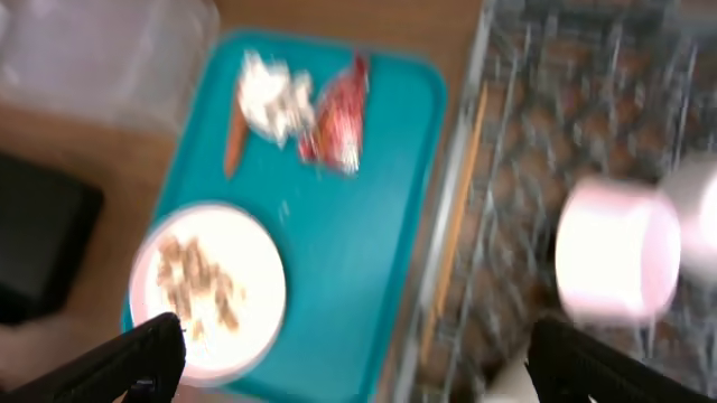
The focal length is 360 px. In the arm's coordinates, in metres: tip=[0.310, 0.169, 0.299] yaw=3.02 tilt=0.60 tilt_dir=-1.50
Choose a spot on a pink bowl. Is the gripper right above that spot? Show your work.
Pink bowl: pixel (616, 246)
Spot straight below the gripper: (392, 276)
Error right in the image ≈ 0.163 m
Error up in the image ≈ 0.028 m
Image right, in the arm's axes = (cos(yaw), sin(yaw)) = (cos(3.02), sin(3.02)) = (-0.993, 0.121)
Image up, in the arm's axes = (-sin(yaw), cos(yaw)) = (-0.121, -0.993)
Move = error right · image right + error up · image up = 0.163 · (-0.993, 0.121) + 0.028 · (-0.121, -0.993) = (-0.165, -0.008) m
Goal = tip + move = (0.310, 0.169) + (-0.165, -0.008) = (0.145, 0.161) m
Distance to move = √((-0.165)² + (-0.008)²) = 0.165 m
Lined up (within 0.02 m)? 0.165 ≥ 0.02, so no
